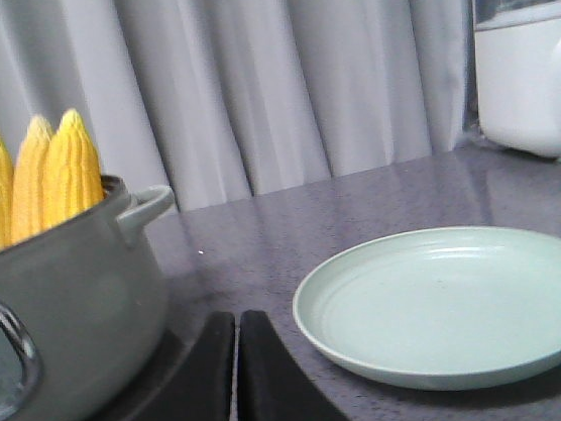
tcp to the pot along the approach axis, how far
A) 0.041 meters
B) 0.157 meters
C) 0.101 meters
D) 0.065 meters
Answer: B
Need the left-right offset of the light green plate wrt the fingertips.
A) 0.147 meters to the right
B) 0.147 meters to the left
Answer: A
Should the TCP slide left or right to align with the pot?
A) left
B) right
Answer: A
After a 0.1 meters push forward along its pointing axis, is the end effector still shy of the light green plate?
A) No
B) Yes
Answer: B
